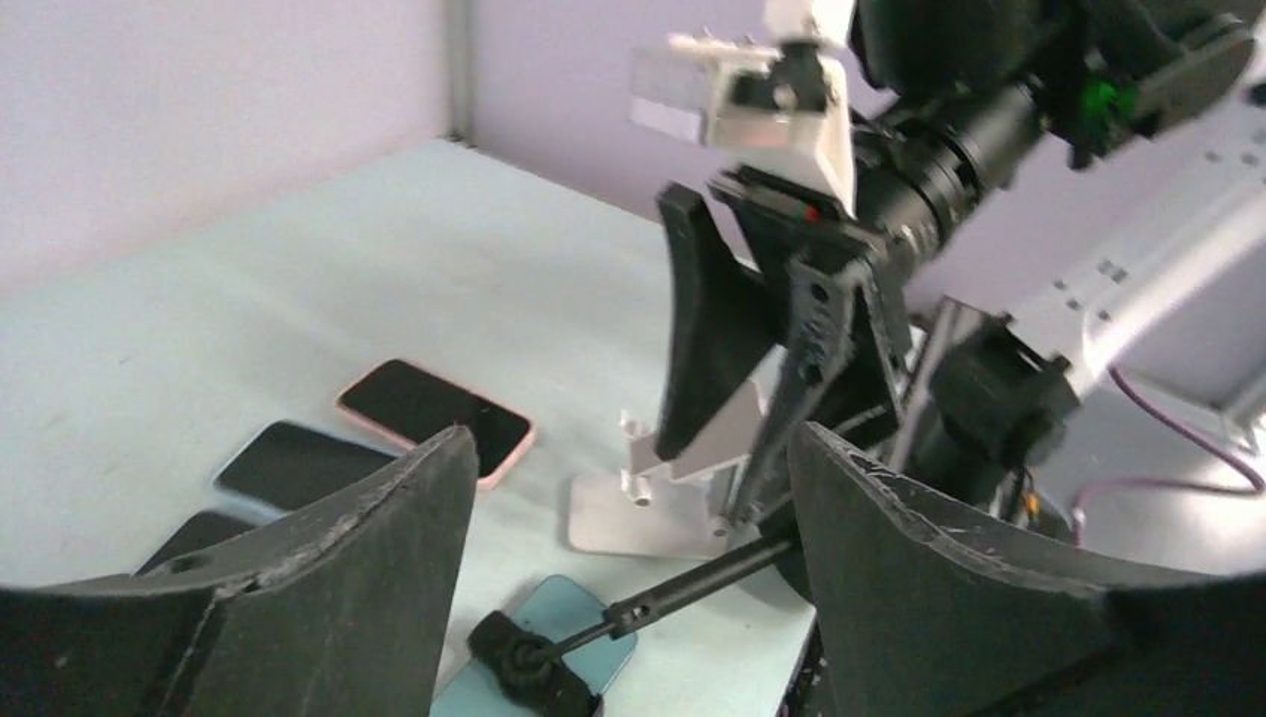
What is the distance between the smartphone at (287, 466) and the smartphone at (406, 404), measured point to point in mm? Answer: 95
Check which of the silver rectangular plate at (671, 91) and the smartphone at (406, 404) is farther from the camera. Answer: smartphone
